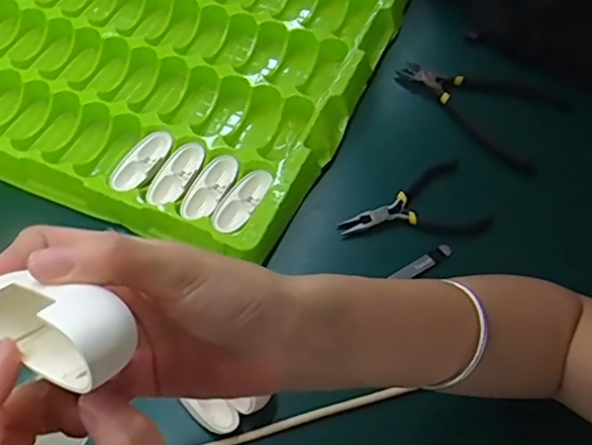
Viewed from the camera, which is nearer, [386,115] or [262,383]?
[262,383]

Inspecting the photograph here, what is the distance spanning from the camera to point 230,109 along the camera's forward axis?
54.0 centimetres

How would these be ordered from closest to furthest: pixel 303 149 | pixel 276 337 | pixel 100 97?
pixel 276 337 → pixel 303 149 → pixel 100 97

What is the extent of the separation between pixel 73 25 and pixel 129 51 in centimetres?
6.5

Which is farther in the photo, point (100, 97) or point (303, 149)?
point (100, 97)

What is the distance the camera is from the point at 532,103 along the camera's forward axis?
55.4 cm

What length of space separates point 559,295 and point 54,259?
0.284m

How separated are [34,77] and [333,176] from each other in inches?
12.81

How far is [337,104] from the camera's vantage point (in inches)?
20.24

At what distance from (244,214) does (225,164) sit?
50 mm

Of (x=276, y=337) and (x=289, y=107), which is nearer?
(x=276, y=337)

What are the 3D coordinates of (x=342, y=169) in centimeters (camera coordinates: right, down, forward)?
(5.3, -6.0, 68.0)

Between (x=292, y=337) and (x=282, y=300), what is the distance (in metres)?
0.016

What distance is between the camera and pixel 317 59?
0.563 meters

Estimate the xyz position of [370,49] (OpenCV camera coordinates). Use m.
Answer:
(0.067, -0.156, 0.540)

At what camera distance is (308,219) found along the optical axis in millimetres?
471

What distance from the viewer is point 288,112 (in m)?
0.514

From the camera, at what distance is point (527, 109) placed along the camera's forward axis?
0.552 meters

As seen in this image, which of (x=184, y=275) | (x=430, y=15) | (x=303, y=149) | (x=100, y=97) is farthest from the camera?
(x=430, y=15)

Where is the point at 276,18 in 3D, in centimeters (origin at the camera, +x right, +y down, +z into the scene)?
(-1.9, -19.4, 57.2)

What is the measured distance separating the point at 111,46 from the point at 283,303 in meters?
0.415

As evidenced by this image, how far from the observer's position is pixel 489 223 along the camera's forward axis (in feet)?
1.548

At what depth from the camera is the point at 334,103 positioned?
51.1cm
